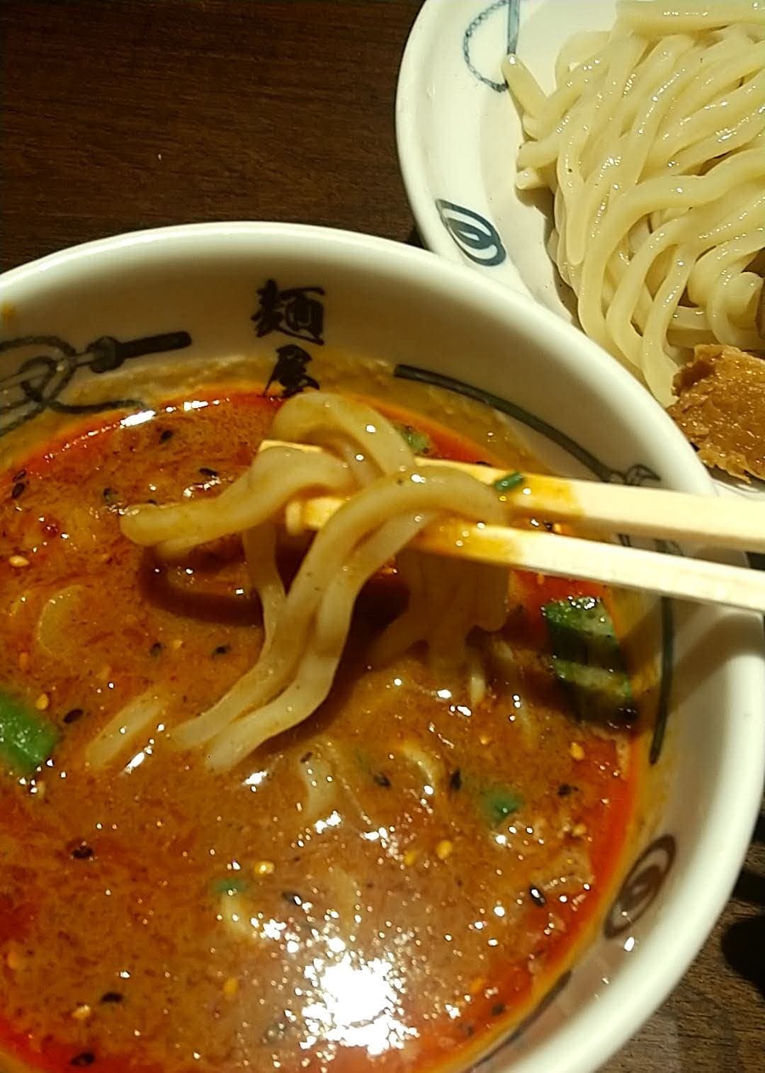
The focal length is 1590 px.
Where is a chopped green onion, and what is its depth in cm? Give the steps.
Position in the image: (589, 659)
Edge pixels: (566, 600), (616, 723)
Size in pixels = sqrt((616 - 566)^2 + (723 - 600)^2) = 133 px
Real size: about 2.6 cm
Distance from the camera = focal length * real size / size in pixels = 1590 * 2.6 / 133 = 31.1 cm
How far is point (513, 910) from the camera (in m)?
0.288
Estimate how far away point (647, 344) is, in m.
0.416
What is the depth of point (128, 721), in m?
0.305
